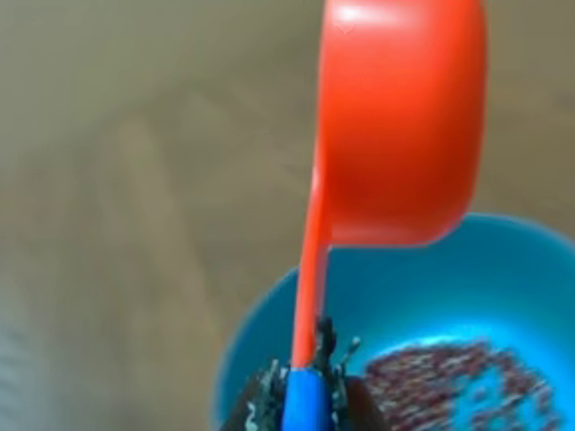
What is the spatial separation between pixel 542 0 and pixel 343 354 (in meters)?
0.38

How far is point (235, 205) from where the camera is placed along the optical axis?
2.122 feet

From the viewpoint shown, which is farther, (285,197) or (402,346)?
(285,197)

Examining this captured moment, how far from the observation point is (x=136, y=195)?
0.75 metres

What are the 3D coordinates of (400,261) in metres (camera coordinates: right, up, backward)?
(0.060, -0.024, -0.341)

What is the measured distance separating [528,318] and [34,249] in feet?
1.86

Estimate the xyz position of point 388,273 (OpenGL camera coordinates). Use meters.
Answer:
(0.054, -0.030, -0.344)

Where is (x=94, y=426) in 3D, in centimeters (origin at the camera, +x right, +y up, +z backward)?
(-12.9, -14.1, -45.4)

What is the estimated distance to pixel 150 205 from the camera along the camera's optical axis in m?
0.71

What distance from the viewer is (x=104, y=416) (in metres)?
0.46

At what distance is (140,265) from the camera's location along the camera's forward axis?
0.61 m

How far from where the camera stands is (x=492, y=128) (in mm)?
602

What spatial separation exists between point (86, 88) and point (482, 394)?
0.83 meters

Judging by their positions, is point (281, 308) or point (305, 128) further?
point (305, 128)

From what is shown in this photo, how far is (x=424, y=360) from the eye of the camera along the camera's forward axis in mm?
336

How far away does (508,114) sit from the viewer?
24.16 inches

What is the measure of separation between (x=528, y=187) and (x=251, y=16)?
0.62 meters

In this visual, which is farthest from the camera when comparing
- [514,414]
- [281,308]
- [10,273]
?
[10,273]

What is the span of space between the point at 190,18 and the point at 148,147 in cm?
23.5

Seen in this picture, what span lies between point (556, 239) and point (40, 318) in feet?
1.53

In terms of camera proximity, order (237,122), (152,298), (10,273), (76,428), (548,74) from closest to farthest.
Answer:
1. (76,428)
2. (152,298)
3. (548,74)
4. (10,273)
5. (237,122)

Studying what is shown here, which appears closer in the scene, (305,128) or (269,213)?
(269,213)

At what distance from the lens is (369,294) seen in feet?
1.14
